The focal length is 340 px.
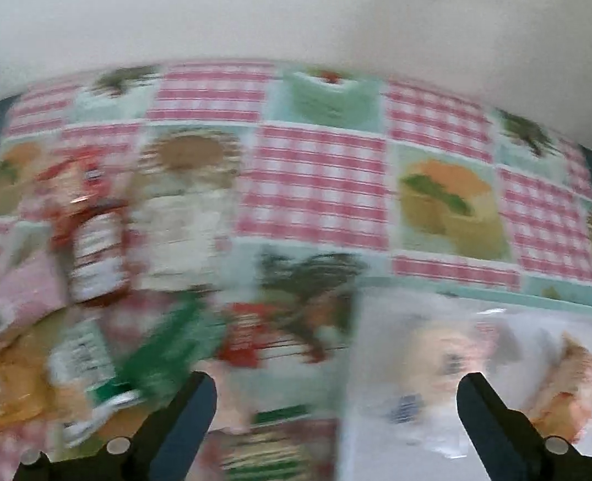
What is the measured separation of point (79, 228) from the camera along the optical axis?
0.232m

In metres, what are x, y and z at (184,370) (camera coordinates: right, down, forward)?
(-0.067, 0.074, 0.182)

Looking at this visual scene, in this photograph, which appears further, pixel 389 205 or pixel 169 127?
pixel 169 127

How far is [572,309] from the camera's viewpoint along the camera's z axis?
21.2 centimetres

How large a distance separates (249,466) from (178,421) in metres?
0.107

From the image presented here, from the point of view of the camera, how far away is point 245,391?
20.0 cm

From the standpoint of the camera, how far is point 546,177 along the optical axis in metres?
0.311

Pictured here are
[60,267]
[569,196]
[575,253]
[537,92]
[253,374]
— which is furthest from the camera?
[537,92]

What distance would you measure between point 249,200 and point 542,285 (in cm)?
26.8

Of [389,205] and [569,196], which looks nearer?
[389,205]

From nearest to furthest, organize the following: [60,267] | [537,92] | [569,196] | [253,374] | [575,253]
[253,374], [60,267], [575,253], [569,196], [537,92]

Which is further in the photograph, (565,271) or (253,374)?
(565,271)

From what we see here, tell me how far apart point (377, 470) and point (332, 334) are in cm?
9.6

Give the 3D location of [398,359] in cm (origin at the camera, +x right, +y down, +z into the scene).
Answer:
(5.8, 6.7, 17.8)

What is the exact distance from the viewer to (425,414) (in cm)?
15.3

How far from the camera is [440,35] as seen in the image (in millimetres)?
312

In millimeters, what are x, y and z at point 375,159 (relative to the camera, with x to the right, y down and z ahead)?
(71, -75, 300)

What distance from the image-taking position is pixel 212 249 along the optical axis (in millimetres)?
232

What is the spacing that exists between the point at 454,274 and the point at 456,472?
0.152m

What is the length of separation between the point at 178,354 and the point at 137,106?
0.902 feet

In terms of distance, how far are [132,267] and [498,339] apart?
289 mm

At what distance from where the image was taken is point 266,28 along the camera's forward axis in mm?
339

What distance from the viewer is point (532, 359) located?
0.208 meters
